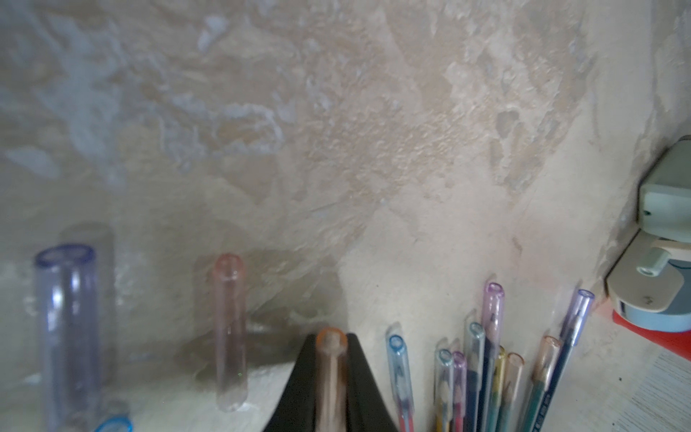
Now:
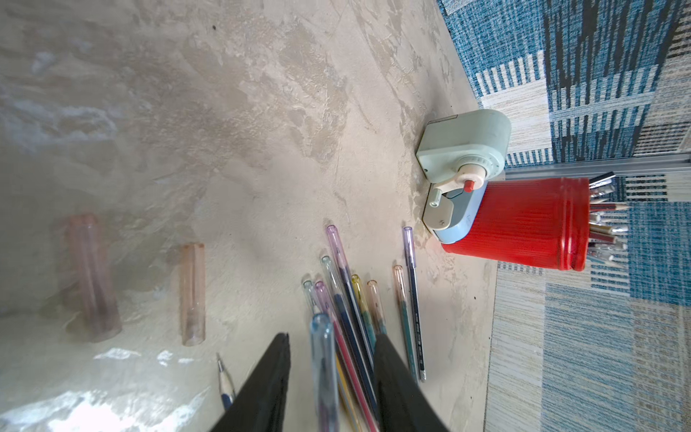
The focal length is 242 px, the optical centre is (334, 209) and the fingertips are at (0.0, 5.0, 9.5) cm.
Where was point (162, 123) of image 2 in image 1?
[336, 130]
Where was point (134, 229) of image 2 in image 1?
[277, 273]
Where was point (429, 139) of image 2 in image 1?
[678, 168]
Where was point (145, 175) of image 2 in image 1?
[302, 205]
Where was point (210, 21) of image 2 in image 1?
out of view
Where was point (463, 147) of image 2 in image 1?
out of view
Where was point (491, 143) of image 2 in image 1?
out of view
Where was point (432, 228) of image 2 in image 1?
[622, 300]
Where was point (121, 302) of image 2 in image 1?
[250, 355]
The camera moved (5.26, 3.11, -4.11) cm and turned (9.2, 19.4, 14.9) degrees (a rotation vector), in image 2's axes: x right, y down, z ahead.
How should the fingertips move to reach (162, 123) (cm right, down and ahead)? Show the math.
Match in image 1: (336, 130)
Lens distortion: small
With the camera's turn undone = (336, 130) rotated by (-9.2, -19.4, -14.9) degrees = (237, 180)
Parallax in x = 237 − 162 = 75 px
Pixels from centre = 237 − 334 = -97 px
Depth = (focal length × move right − pixels from centre × move ahead) / parallax = (242 × 5.26 − (-97) × (-4.11)) / 75 = (1272.92 − 398.67) / 75 = 874.25 / 75 = 11.7 cm
Right of the camera ≈ -8.4 cm
Down from the camera ≈ -3.9 cm
From the fingertips = (right, down, depth) − fingertips = (-8.4, -3.9, 11.7) − (0.0, 5.0, 9.5) = (-8.4, -8.9, 2.2) cm
Between the fingers? no
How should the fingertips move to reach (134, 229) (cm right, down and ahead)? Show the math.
Match in image 1: (277, 273)
Lens distortion: small
With the camera's turn undone = (277, 273) rotated by (-9.2, -19.4, -14.9) degrees = (202, 358)
Parallax in y = 358 − 229 = 129 px
Pixels from centre = 358 − 209 = 149 px
Depth = (focal length × move down − pixels from centre × move ahead) / parallax = (242 × 3.11 − 149 × (-4.11)) / 129 = (752.62 − (-612.39)) / 129 = 1365.01 / 129 = 10.6 cm
Right of the camera = (x − centre x) × depth / focal length = (134 − 334) × 10.6 / 242 = -8.8 cm
Down from the camera = (y − centre y) × depth / focal length = (229 − 209) × 10.6 / 242 = 0.9 cm
From the fingertips = (right, down, depth) − fingertips = (-8.8, 0.9, 10.6) − (0.0, 5.0, 9.5) = (-8.8, -4.1, 1.1) cm
Between the fingers? no
